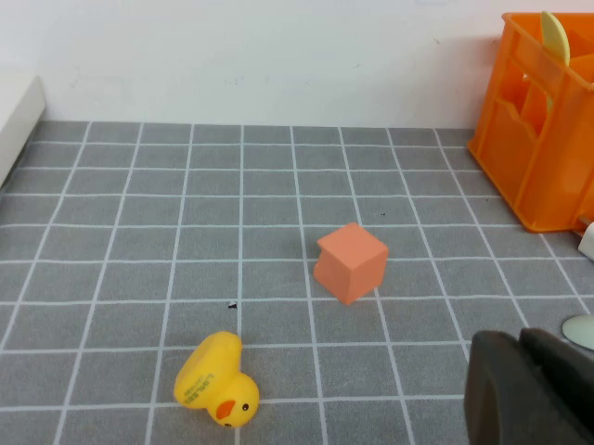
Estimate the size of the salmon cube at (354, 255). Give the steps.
True size ≈ 5.0 cm
Endpoints: (327, 290), (371, 234)
Apparent size = sqrt((371 - 327)^2 + (290 - 234)^2) = 71 px
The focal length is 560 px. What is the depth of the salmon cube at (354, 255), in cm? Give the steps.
Distance = focal length * true size / apparent size = 560 * 5.0 / 71 = 39.4 cm
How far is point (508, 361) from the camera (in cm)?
9.5
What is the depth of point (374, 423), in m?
0.339
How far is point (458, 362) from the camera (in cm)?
37.9
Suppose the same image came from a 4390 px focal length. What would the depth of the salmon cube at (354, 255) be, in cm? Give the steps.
Distance = focal length * true size / apparent size = 4390 * 5.0 / 71 = 309.2 cm
